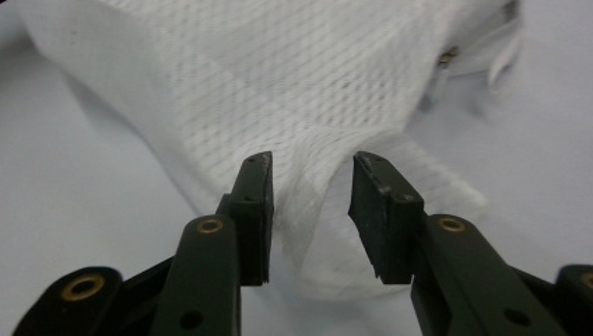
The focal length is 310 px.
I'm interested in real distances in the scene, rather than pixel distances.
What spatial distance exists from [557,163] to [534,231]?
4.0 cm

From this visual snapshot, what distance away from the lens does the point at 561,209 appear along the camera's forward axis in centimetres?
13.9

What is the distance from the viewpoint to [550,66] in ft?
0.580

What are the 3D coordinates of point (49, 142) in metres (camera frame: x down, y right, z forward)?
(-0.020, -0.188, 0.231)

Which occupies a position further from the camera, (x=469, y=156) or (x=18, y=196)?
(x=18, y=196)

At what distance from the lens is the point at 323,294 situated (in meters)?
0.130

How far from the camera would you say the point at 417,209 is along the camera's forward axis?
7.3 cm

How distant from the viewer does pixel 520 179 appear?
14.9 centimetres

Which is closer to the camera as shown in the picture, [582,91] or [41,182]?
[582,91]

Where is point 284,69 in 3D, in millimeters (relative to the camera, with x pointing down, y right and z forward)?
(-53, -6, 164)

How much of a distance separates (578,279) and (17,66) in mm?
407

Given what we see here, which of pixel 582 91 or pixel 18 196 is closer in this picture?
pixel 582 91

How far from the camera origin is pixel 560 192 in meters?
0.143

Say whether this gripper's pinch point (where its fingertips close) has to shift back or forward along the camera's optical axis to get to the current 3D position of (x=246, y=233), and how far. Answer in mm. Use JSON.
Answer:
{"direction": "back", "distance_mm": 38}

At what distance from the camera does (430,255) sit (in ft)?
0.213

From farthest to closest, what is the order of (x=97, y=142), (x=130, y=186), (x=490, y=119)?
1. (x=97, y=142)
2. (x=130, y=186)
3. (x=490, y=119)

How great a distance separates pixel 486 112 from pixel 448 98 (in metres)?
0.022

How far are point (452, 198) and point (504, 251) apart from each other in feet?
0.103

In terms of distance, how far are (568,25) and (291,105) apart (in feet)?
0.596

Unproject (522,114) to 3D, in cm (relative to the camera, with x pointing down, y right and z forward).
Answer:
(-2.9, 12.4, 16.6)

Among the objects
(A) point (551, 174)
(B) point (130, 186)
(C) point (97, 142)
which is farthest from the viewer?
(C) point (97, 142)

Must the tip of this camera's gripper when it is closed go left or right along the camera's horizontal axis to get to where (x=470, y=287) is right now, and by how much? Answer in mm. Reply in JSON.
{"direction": "right", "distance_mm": 22}

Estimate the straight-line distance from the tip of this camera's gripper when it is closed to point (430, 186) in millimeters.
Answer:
65

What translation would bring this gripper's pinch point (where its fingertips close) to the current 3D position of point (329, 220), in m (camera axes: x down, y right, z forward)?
(0.018, 0.007, 0.032)

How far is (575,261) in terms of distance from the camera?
5.04 inches

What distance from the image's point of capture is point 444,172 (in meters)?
0.151

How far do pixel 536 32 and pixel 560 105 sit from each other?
5.9cm
